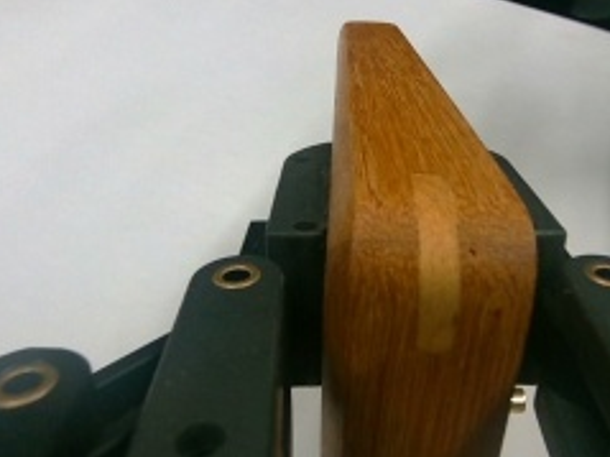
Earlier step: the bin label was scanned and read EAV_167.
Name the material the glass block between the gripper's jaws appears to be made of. It's wood, not glass.
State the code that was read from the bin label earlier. The bin label read EAV_167.
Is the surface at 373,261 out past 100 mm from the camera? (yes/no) no
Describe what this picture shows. A brown wooden piece with a slanted top and a lighter strip on its face stands between dark gripper parts, against a pale, plain background.
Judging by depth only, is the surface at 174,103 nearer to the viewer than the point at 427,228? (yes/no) no
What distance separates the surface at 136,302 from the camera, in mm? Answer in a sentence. The surface at 136,302 has a depth from the camera of 248 mm.
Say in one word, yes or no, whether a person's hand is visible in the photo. No
